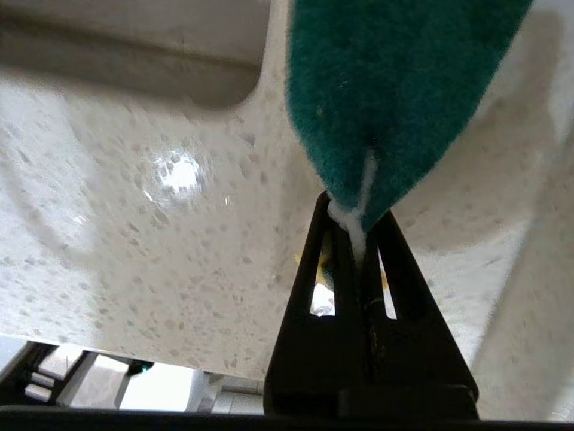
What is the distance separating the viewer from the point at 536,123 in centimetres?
12.0

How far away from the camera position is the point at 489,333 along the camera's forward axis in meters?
0.140

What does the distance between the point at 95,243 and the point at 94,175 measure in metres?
0.025

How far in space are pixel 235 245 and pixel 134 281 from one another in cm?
4.1

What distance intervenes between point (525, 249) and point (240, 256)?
0.101m

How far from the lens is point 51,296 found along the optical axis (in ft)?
0.493

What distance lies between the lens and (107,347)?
0.158m

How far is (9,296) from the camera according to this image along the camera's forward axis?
0.496 feet

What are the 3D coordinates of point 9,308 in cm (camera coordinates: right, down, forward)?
(-10.5, 3.5, 15.3)

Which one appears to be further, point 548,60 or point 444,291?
point 444,291

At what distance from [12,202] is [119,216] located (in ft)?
0.118

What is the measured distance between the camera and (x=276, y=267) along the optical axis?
144 millimetres

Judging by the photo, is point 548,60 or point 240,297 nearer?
point 548,60

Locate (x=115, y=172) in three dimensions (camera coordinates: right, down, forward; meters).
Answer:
(-0.057, -0.014, 0.133)

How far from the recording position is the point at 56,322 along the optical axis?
155mm

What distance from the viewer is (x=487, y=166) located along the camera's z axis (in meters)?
0.126

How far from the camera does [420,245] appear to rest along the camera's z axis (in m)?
0.138

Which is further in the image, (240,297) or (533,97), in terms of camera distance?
(240,297)

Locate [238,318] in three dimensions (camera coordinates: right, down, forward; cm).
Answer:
(-1.9, 4.0, 15.2)

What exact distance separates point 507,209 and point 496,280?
2.7 cm

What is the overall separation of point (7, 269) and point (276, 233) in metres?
0.099
